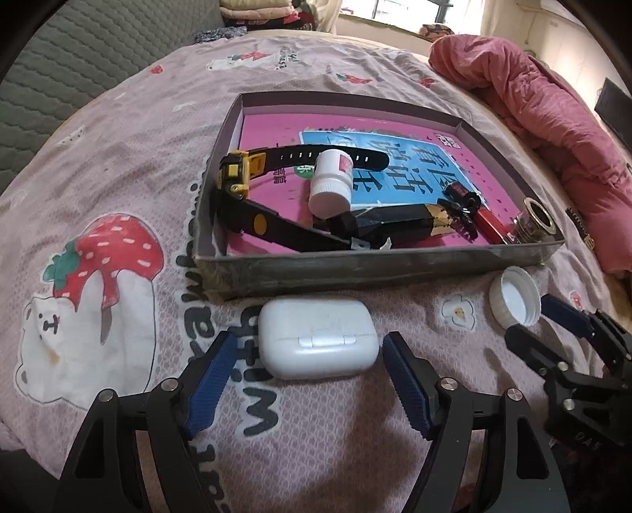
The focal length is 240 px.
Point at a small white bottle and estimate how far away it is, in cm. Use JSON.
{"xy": [331, 184], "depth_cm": 13.4}
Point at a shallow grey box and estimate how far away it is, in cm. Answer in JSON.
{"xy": [356, 272], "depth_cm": 11.9}
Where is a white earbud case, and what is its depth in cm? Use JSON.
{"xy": [318, 338], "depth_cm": 10.5}
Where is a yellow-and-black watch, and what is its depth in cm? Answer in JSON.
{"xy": [241, 178], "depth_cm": 11.4}
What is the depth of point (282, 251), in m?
0.132
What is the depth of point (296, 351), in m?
0.100
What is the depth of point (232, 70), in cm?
33.4
